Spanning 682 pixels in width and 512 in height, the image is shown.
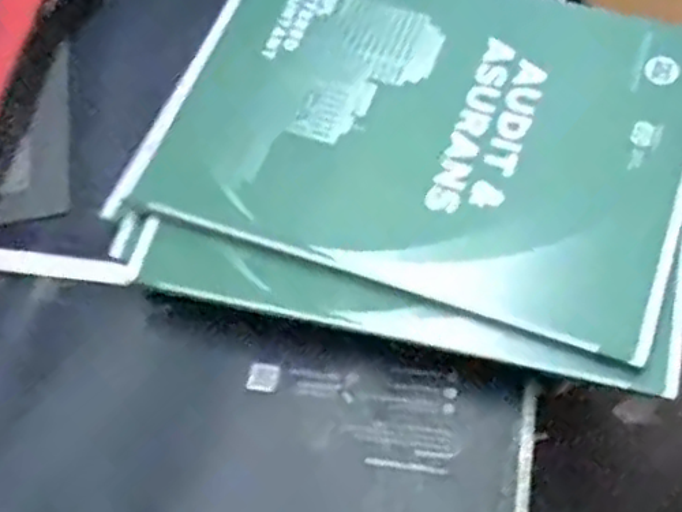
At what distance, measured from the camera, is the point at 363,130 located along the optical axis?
0.508 meters

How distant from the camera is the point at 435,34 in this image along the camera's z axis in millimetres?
529

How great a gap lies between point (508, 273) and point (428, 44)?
16.0 centimetres

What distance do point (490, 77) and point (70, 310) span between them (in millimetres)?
298

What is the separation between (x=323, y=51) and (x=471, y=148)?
11.8 centimetres

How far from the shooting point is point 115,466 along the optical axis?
1.653ft

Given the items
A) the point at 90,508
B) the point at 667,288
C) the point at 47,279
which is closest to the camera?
the point at 667,288

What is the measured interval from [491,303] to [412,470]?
110 millimetres

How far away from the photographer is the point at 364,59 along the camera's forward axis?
20.83 inches

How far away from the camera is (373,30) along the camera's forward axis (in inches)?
21.15

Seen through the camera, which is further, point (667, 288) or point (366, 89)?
point (366, 89)

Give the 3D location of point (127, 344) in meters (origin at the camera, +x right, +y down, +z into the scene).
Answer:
(-0.130, 0.054, 0.531)

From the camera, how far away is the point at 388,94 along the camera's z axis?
0.519 m

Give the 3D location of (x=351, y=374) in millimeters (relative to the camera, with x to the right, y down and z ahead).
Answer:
(7, 71, 511)

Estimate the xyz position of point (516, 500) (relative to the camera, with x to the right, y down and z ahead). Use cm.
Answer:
(9.7, 13.5, 46.8)

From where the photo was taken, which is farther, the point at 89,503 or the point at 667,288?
the point at 89,503

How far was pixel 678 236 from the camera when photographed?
1.463 ft

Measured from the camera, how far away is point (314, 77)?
0.530 m

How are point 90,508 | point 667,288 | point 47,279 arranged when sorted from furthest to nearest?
point 47,279 → point 90,508 → point 667,288

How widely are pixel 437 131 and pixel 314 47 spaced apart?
0.329 feet

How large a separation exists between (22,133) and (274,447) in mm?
288

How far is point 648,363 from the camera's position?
17.16 inches

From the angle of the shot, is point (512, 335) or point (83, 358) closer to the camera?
point (512, 335)
